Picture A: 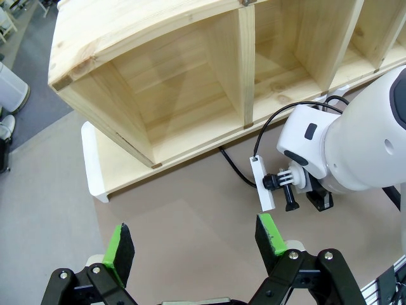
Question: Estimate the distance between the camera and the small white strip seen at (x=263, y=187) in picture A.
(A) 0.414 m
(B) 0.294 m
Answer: B

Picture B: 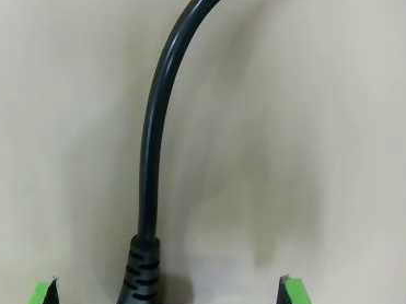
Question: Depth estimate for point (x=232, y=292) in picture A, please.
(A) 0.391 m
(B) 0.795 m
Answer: A

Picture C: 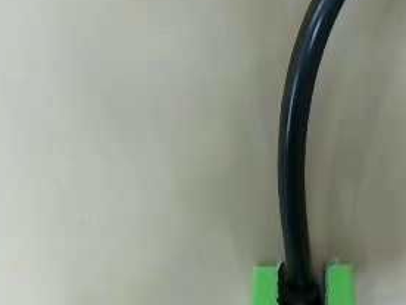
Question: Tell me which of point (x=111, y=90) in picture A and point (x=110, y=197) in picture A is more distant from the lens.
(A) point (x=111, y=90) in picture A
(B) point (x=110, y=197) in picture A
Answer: B

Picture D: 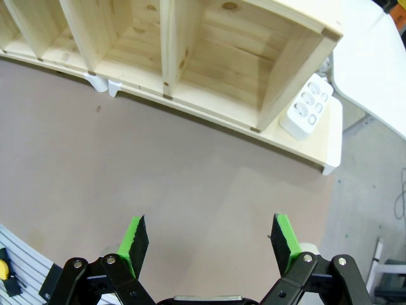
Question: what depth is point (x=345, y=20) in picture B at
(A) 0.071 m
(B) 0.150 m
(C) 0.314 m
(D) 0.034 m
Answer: B

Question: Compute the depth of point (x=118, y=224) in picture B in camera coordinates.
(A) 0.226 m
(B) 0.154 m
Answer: B

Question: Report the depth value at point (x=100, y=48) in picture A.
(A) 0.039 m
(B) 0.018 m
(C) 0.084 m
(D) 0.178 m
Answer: D

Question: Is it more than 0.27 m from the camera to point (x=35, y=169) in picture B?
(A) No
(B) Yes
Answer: A

